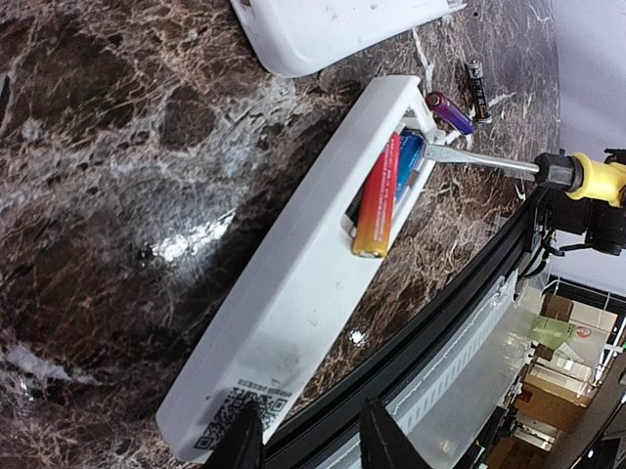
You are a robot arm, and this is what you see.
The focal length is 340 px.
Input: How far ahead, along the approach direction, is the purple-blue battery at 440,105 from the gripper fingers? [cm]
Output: about 9.3cm
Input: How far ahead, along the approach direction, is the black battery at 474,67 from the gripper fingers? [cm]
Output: about 13.0cm
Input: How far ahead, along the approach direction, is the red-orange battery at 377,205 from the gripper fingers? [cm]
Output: about 3.1cm
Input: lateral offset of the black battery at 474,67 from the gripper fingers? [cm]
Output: right 9.8cm
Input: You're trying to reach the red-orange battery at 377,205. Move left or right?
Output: right
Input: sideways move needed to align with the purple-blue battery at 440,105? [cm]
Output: right 6.2cm
